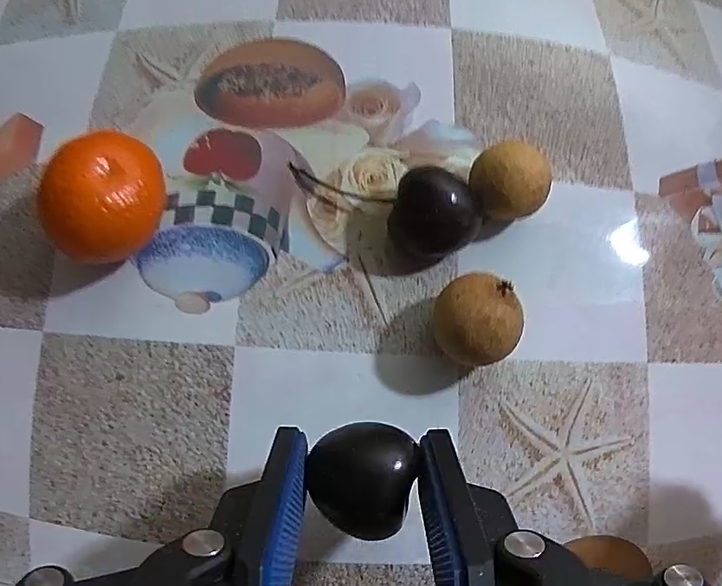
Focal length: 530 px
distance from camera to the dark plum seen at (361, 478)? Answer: about 11.1 centimetres
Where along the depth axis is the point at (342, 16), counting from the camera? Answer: about 18.5 centimetres
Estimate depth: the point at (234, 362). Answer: about 15.4 centimetres
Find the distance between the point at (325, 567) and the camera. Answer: about 13.9 centimetres
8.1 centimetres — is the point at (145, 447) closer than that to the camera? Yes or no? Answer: no
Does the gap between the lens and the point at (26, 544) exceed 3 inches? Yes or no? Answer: yes
